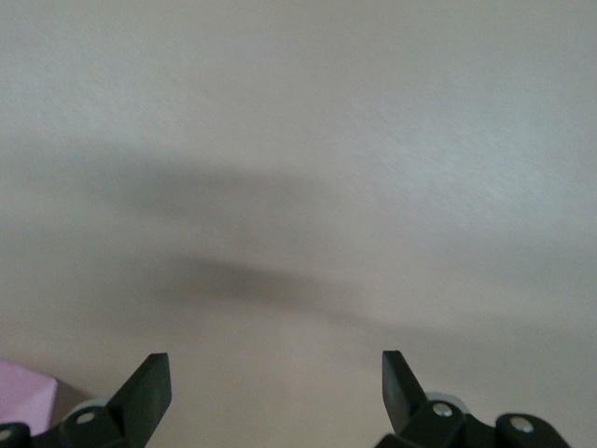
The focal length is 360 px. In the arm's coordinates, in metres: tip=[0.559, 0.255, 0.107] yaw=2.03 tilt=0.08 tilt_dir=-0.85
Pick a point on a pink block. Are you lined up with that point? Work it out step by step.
Pink block: pixel (28, 392)
Going straight down, the gripper lands at: (296, 284)
Offset right in the picture: about -0.213 m
Offset up in the picture: about -0.086 m
Picture right, in the arm's axes = (cos(yaw), sin(yaw)) = (cos(2.03), sin(2.03)) = (-0.443, 0.896)
Picture up, in the arm's axes = (-sin(yaw), cos(yaw)) = (-0.896, -0.443)
Move = offset right * picture right + offset up * picture up = -0.213 * (-0.443, 0.896) + (-0.086) * (-0.896, -0.443) = (0.171, -0.153) m
New position = tip + move = (0.559, 0.255) + (0.171, -0.153) = (0.730, 0.102) m
Length of the move = sqrt(0.171^2 + (-0.153)^2) = 0.229 m
Lined up (within 0.02 m)? 0.229 >= 0.02, so no
